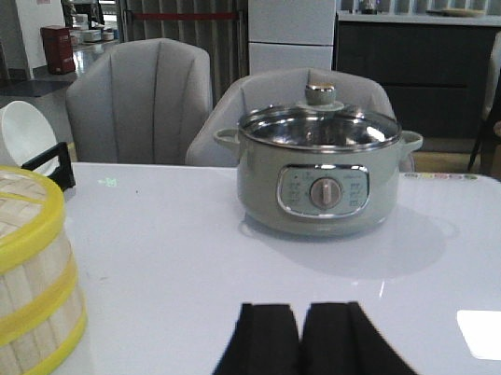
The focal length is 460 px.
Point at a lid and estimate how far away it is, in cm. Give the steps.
Pixel: (322, 134)
Opposite edges: (240, 129), (400, 129)
Apparent size = 400 - 240 = 160 px
Real size ≈ 22.8 cm
Distance from the camera = focal length · real size / apparent size = 460 · 22.8 / 160 = 65.5 cm
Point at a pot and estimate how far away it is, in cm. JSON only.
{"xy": [318, 168], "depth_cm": 57.2}
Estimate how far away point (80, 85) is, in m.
1.442
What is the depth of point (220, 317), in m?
0.490
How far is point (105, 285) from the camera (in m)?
0.538
